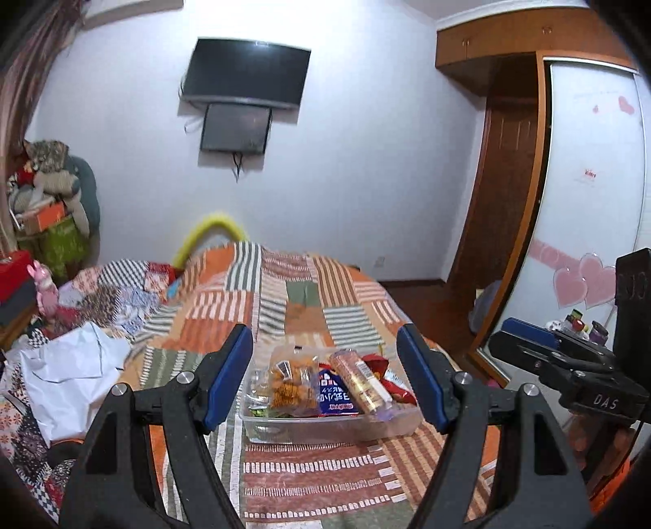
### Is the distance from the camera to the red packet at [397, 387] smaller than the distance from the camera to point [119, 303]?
Yes.

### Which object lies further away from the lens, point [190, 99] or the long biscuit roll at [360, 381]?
point [190, 99]

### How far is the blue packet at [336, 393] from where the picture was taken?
About 11.6 inches from the camera.

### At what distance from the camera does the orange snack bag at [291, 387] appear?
I'd estimate 10.9 inches.

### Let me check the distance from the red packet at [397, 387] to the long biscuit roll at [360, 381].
2.7 inches or so.

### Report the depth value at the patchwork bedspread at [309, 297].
Close to 30.1 inches.

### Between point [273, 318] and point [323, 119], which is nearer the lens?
I'd say point [273, 318].

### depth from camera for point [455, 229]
87.6 inches.

